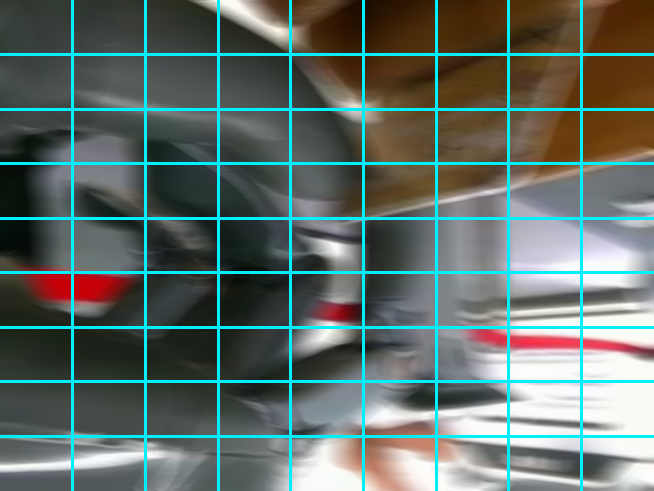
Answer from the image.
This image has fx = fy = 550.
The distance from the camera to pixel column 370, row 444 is 6.9 ft.
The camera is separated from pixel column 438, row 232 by 4.6 ft.
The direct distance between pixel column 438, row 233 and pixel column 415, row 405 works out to 1.5 ft.
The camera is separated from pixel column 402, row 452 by 6.8 ft.
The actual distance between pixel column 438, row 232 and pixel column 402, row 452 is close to 3.5 ft.
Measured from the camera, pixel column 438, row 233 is 4.6 ft away.
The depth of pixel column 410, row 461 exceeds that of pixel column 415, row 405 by 3.0 ft.
